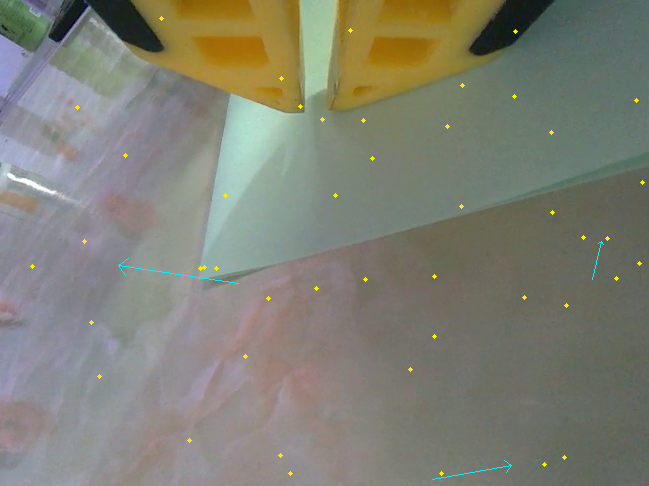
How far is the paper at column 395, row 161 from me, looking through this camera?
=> 7.4 cm
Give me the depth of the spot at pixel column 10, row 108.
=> 51.3 cm
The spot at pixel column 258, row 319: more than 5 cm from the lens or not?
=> yes
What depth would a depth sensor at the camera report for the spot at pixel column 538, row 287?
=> 5.2 cm
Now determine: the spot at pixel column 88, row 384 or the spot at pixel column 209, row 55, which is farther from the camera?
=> the spot at pixel column 88, row 384
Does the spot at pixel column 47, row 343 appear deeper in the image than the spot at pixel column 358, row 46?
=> yes
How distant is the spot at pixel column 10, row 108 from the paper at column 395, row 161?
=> 62.9 cm
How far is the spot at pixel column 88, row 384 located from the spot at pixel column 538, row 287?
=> 12.6 cm
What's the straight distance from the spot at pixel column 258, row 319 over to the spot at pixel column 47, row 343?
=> 11.8 cm
